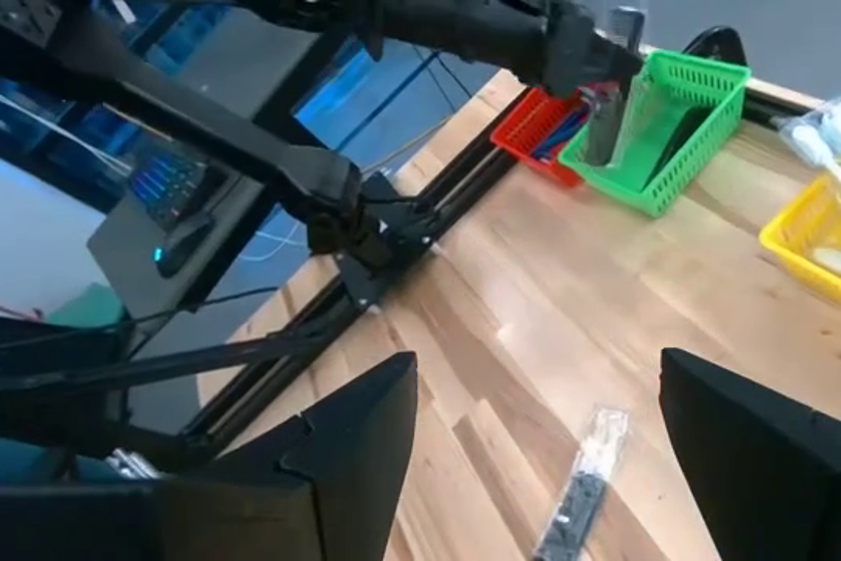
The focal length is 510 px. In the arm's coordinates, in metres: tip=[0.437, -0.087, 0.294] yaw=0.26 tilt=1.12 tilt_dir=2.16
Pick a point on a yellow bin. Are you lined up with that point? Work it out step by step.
Yellow bin: at (812, 220)
Where the gripper would land if it went straight down: (783, 559)
Offset right in the picture ≈ 0.090 m
Offset up in the picture ≈ 0.206 m
Picture right, in the arm's axes = (cos(yaw), sin(yaw)) = (cos(0.26), sin(0.26)) = (0.966, 0.257)
Picture up, in the arm's axes = (-sin(yaw), cos(yaw)) = (-0.257, 0.966)
Move = offset right × picture right + offset up × picture up = 0.090 × (0.966, 0.257) + 0.206 × (-0.257, 0.966) = (0.034, 0.222) m
New position = tip + move = (0.437, -0.087) + (0.034, 0.222) = (0.471, 0.135) m
Distance to move = √(0.034² + 0.222²) = 0.225 m
Lined up (within 0.02 m)? 0.225 ≥ 0.02, so no
